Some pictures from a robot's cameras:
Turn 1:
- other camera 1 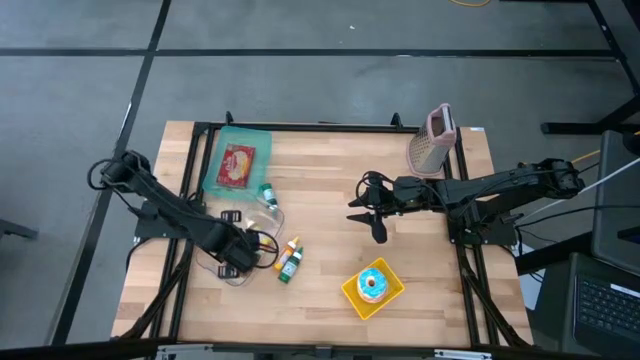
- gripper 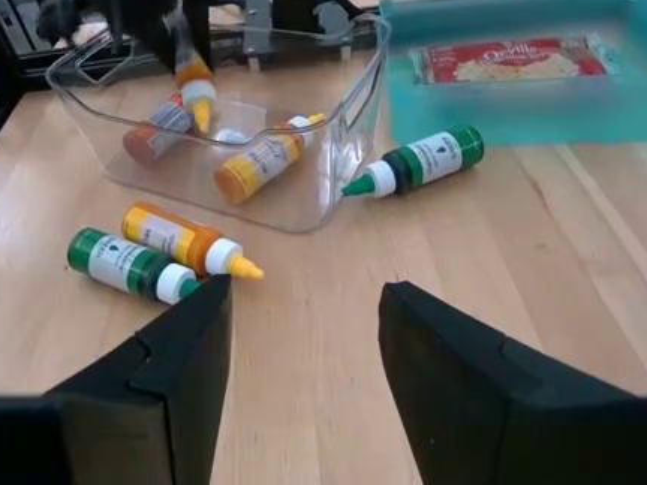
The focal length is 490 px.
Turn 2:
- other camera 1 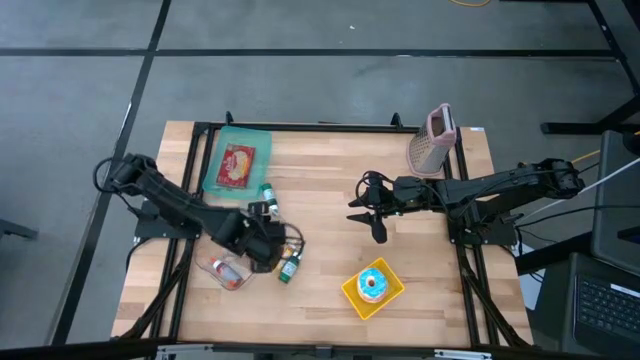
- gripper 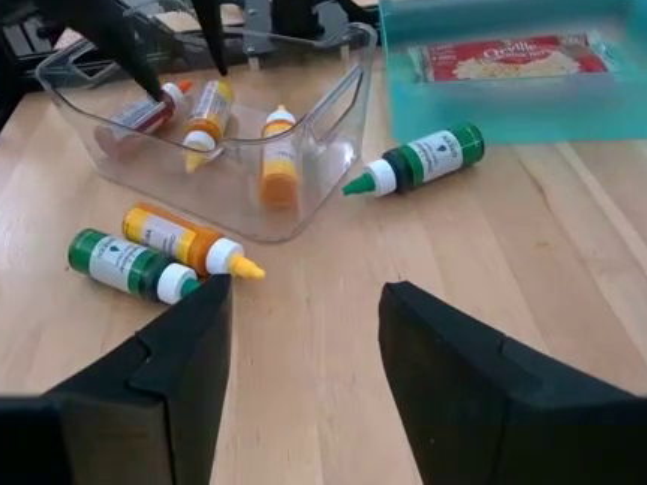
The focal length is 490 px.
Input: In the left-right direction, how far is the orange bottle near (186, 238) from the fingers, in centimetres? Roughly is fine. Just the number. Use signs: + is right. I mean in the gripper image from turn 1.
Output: -7
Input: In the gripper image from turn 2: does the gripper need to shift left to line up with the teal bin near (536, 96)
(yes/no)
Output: No
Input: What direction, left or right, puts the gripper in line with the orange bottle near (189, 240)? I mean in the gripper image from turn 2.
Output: left
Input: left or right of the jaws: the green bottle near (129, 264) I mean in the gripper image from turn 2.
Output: left
